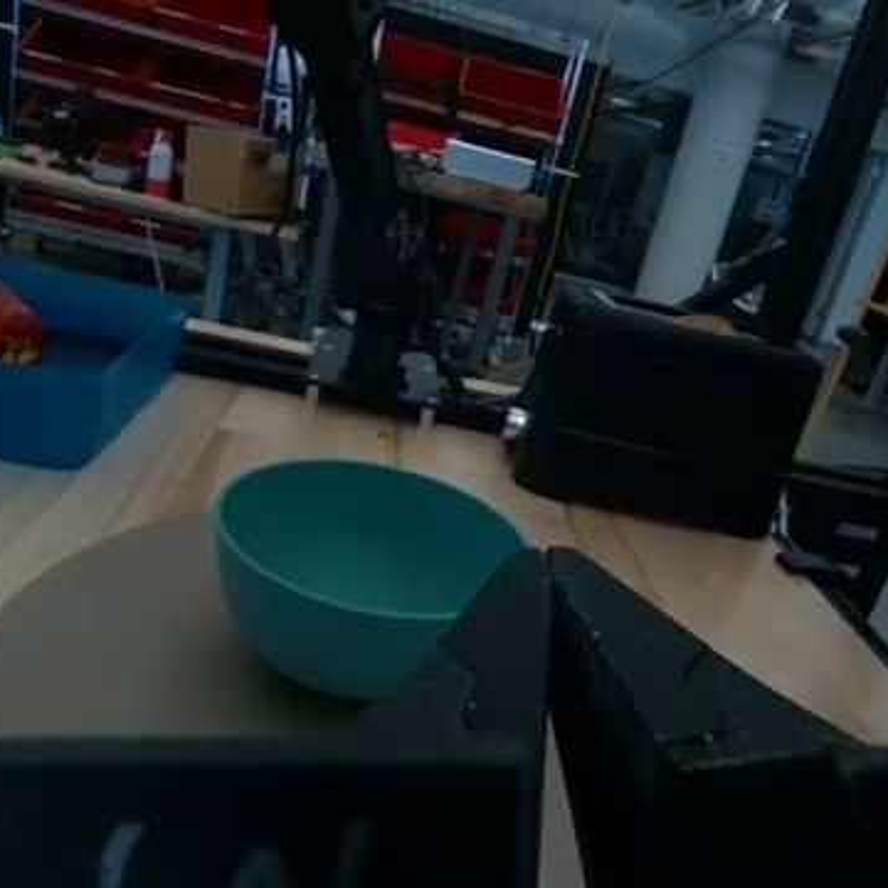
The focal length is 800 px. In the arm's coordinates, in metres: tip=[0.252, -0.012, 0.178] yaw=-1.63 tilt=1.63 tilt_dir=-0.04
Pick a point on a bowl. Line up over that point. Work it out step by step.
Bowl: pixel (366, 573)
Where the gripper would land: below the image
Gap right in the image ≈ -0.038 m
Gap up in the image ≈ 0.299 m
Image right, in the arm's axes = (cos(yaw), sin(yaw)) = (cos(-1.63), sin(-1.63)) = (-0.059, -0.998)
Image up, in the arm's axes = (-sin(yaw), cos(yaw)) = (0.998, -0.059)
Move = gap right × image right + gap up × image up = -0.038 × (-0.059, -0.998) + 0.299 × (0.998, -0.059) = (0.301, 0.020) m
New position = tip + move = (0.252, -0.012) + (0.301, 0.020) = (0.553, 0.008) m
Length of the move = √(0.301² + 0.020²) = 0.302 m
Lined up already (within 0.02 m)? 0.302 ≥ 0.02, so no
